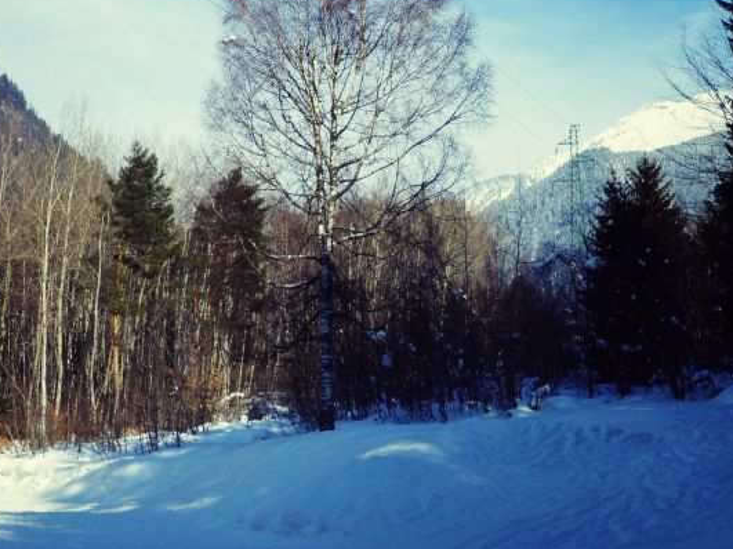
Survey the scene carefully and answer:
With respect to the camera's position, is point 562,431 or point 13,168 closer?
point 562,431

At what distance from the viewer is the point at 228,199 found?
42.3 feet

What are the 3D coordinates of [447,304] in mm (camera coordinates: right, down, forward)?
(1641, 596, 12005)

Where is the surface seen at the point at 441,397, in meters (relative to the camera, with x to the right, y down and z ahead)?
(1.43, 2.37, 11.46)

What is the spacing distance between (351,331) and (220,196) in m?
4.19

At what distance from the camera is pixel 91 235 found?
2548 cm

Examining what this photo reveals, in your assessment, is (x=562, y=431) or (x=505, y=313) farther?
(x=505, y=313)

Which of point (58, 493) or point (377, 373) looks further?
point (377, 373)

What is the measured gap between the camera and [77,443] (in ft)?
44.7

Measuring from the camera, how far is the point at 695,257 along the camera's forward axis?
2082 cm

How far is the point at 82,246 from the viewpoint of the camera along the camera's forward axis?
24.4 meters

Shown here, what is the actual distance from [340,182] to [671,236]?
17.4 meters

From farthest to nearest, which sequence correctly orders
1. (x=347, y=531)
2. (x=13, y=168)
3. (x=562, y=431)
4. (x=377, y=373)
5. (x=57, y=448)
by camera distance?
1. (x=13, y=168)
2. (x=57, y=448)
3. (x=377, y=373)
4. (x=562, y=431)
5. (x=347, y=531)

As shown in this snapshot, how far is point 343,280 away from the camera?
1042 centimetres

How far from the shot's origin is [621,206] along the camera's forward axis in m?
16.4

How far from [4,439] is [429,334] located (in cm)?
1874

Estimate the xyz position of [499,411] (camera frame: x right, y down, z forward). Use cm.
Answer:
(242, 251, 1097)

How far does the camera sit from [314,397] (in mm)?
12268

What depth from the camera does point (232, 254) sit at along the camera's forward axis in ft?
36.0

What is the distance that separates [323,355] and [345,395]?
3.14 metres

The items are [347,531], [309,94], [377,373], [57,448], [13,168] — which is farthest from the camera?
[13,168]

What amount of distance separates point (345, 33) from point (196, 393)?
935 centimetres

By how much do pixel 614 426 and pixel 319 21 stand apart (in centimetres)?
805
